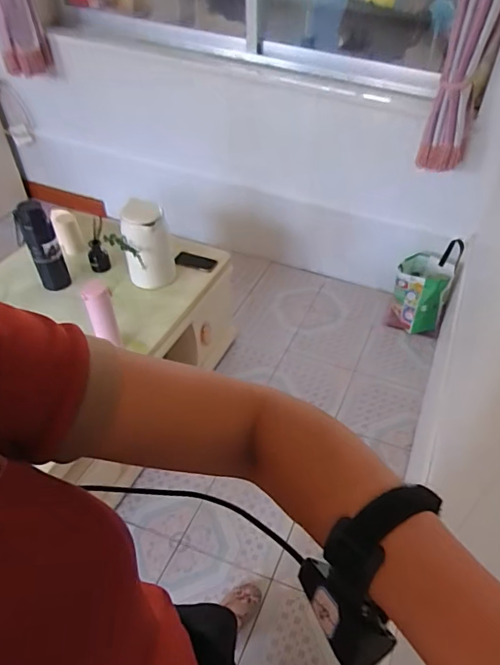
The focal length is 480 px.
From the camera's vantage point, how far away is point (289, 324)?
232.0 centimetres

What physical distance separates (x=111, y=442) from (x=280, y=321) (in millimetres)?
2058

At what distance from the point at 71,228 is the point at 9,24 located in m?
1.212

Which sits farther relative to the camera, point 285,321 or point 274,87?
point 285,321

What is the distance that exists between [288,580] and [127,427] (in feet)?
4.082

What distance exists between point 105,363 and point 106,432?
4.2 centimetres

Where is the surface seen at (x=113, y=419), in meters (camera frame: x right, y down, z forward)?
(-0.081, 0.054, 0.292)

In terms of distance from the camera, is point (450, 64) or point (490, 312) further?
point (490, 312)

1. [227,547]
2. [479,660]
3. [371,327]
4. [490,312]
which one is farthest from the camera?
[371,327]

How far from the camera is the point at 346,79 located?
6.749 feet

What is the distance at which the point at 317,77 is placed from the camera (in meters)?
2.121

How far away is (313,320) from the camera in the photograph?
2.315 meters

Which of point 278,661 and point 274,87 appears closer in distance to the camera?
point 278,661

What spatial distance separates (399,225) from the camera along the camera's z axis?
2.156 metres

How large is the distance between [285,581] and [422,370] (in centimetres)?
109.9

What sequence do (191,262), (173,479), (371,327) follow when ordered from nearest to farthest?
(173,479)
(191,262)
(371,327)

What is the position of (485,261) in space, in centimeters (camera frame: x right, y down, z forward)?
(101.7, -29.9, 200.2)

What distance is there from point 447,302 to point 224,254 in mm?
1092

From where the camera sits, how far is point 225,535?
145.8 centimetres

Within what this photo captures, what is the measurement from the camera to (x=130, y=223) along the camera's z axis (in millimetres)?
1577

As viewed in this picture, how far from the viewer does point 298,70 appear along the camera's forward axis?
2165mm

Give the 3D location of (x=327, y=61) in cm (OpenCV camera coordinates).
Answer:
(33.5, -112.2, 211.5)

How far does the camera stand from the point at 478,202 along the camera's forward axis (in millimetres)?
1889
